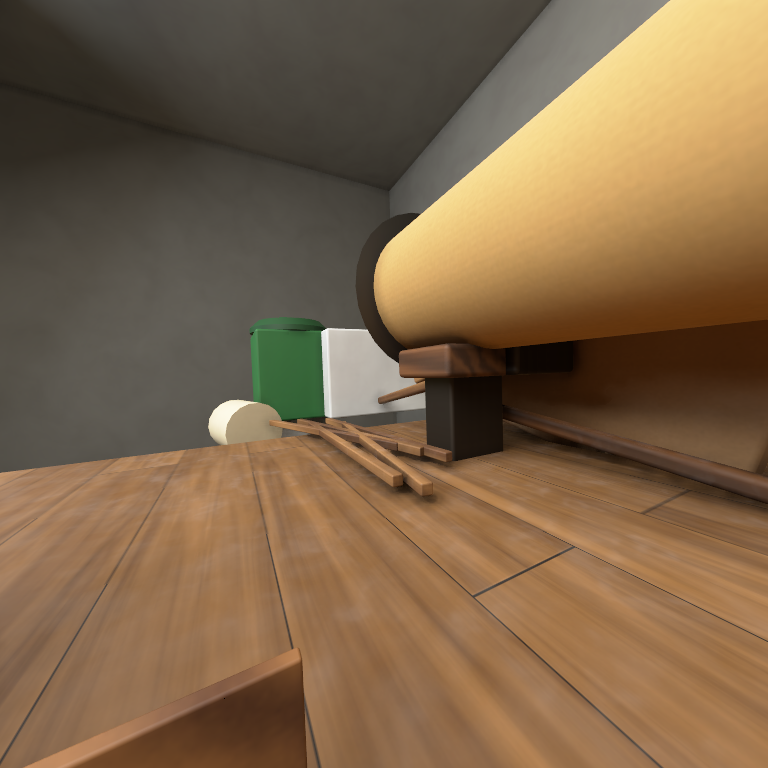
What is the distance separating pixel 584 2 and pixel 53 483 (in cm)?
255.2

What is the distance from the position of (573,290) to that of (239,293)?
2573 mm

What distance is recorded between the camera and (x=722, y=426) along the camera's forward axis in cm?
44.4

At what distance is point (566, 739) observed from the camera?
13.9 centimetres

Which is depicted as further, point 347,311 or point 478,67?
point 347,311

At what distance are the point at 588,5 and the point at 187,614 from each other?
2.42 m

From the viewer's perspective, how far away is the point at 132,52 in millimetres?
1655

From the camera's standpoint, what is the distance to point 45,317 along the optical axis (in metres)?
1.91

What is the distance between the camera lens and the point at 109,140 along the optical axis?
6.656ft

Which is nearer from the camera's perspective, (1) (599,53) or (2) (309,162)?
(1) (599,53)

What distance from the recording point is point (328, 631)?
0.664ft

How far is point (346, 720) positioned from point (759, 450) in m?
0.61

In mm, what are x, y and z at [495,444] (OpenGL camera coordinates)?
(230, -125, -617)

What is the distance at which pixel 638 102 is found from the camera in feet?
0.75

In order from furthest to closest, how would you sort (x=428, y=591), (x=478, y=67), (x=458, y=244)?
(x=478, y=67) > (x=458, y=244) > (x=428, y=591)

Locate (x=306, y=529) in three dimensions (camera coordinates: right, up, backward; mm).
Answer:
(-87, -164, -337)

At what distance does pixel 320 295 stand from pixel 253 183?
1.00 m

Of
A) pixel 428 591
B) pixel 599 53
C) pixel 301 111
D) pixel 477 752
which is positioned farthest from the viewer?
pixel 301 111

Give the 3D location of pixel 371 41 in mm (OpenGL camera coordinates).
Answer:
(-69, 1880, -1641)

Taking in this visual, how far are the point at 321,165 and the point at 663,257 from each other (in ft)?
10.04

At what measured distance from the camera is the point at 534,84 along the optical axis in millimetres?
1585

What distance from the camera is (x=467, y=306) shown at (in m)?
0.45

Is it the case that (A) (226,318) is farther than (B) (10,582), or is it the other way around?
(A) (226,318)
